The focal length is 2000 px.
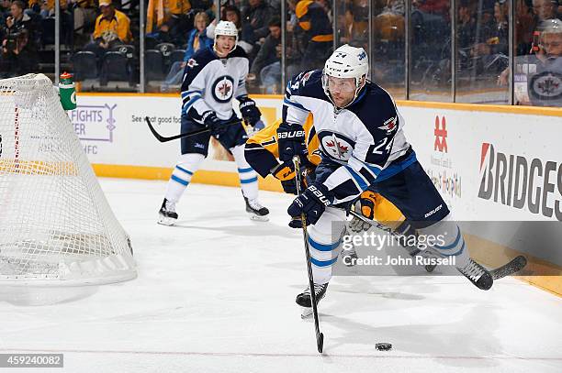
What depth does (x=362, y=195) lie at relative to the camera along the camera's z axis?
9695 millimetres

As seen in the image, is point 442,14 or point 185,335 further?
point 442,14

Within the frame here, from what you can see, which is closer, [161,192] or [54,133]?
[54,133]

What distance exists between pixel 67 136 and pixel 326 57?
7072 millimetres

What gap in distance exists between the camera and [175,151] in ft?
56.0

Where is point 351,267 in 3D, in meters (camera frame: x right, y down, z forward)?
(0.33, 0.38, 9.39)

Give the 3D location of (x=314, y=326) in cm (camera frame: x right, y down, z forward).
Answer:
(12, 49, 704)

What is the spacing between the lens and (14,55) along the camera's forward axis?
2006 centimetres

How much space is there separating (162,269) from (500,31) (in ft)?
7.89

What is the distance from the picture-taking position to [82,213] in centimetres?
866

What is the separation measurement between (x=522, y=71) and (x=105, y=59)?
9.64 m

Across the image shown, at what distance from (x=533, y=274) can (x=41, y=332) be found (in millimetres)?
2528

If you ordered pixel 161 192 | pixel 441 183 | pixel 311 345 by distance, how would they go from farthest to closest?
1. pixel 161 192
2. pixel 441 183
3. pixel 311 345

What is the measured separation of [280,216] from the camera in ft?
42.7

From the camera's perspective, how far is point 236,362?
6047 millimetres

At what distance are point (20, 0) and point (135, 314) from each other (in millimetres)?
12929

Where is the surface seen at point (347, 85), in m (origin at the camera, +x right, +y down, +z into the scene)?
(0.23, -0.35, 6.84)

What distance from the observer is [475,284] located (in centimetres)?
798

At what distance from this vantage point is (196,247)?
10727 mm

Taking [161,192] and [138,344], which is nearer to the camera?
[138,344]

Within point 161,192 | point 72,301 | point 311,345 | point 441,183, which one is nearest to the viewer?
point 311,345

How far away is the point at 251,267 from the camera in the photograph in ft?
31.3

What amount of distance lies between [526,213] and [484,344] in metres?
1.95
